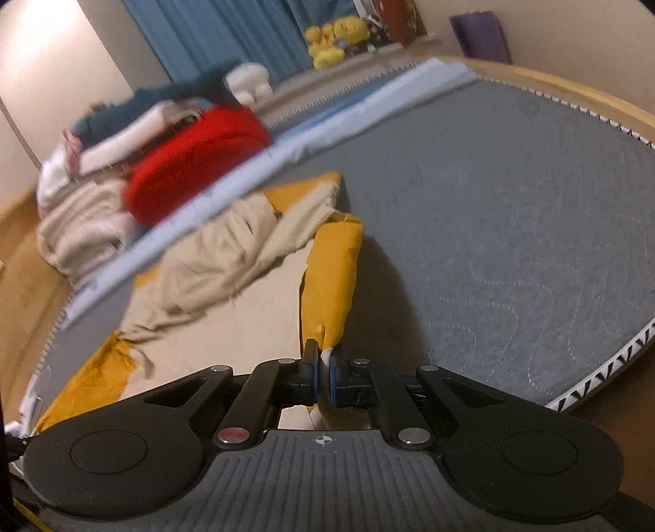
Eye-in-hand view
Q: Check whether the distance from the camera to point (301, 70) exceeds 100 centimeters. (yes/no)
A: yes
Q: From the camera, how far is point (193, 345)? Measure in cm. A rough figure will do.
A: 46
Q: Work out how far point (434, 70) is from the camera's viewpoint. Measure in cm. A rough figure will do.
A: 82
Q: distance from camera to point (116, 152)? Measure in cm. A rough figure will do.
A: 91
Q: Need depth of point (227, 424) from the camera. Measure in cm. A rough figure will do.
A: 6
